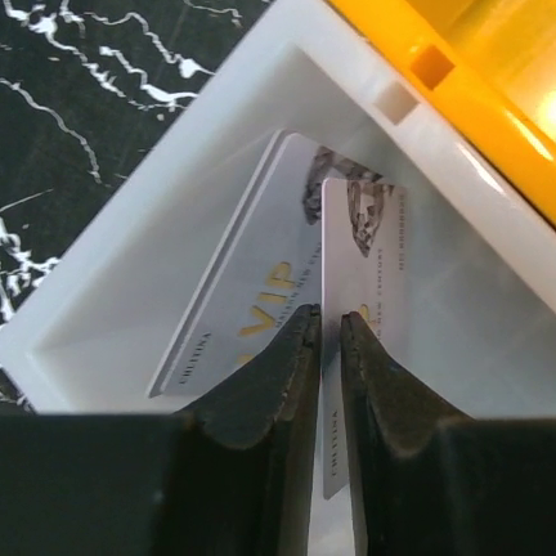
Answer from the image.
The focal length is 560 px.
Q1. How much do the fingers need to go left or right to get in line with the white credit card seen at x=364, y=207?
A1. Right 1 cm.

Q2. Does the TCP fall short of the white credit card seen at x=364, y=207 after 1.1 cm along its heading? Return a boolean.
A2. True

